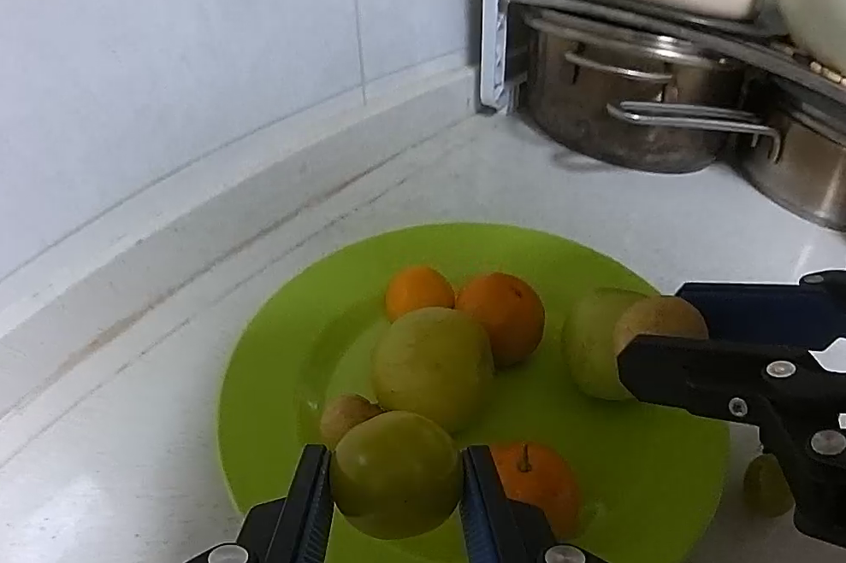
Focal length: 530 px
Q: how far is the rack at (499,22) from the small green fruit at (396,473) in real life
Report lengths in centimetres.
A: approximately 40.5 centimetres
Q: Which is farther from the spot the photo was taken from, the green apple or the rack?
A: the rack
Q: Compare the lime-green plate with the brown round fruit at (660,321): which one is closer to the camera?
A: the brown round fruit
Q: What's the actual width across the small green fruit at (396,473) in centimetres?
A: approximately 2.7 centimetres
